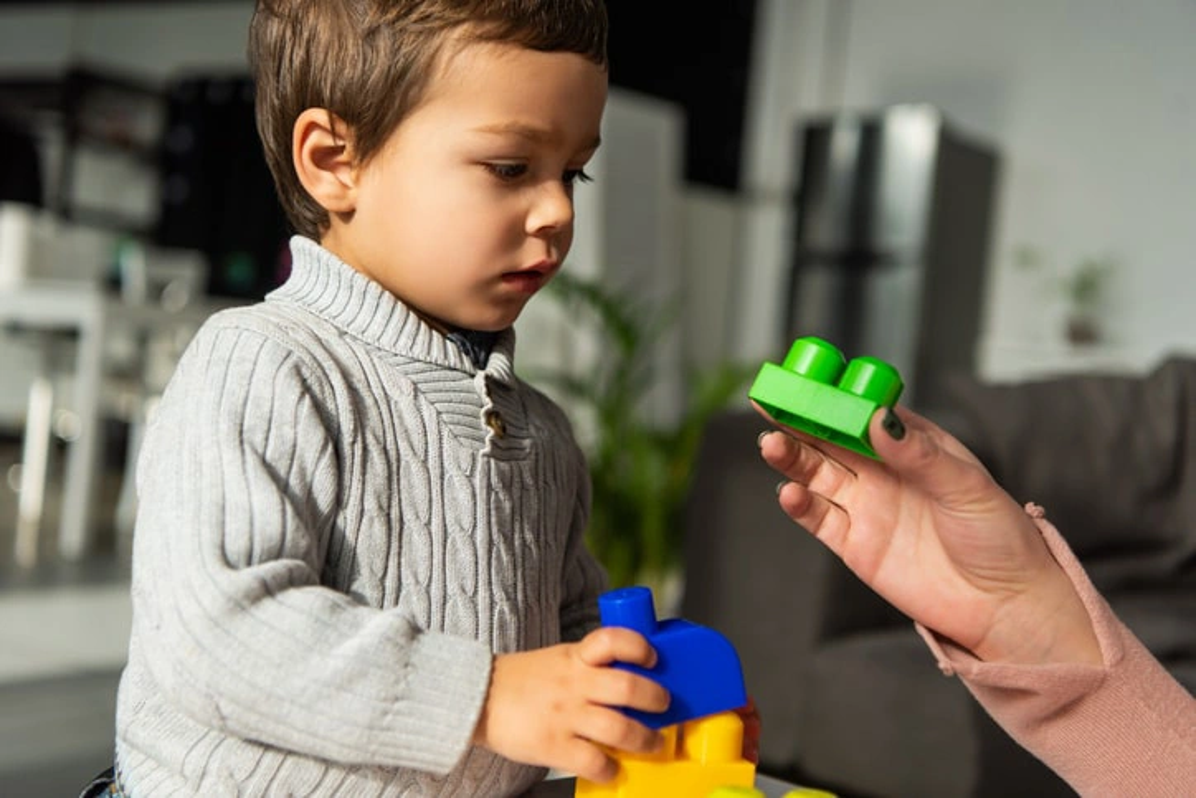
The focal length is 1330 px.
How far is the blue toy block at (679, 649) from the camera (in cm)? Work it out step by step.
Edges: (644, 586), (674, 725)
Physical size: about 7.6 cm
Size in the image = sqrt((674 - 644)^2 + (725 - 586)^2) = 142 px
Distance from the camera = focal length * physical size / size in the image = 1330 * 7.6 / 142 = 71.2 cm
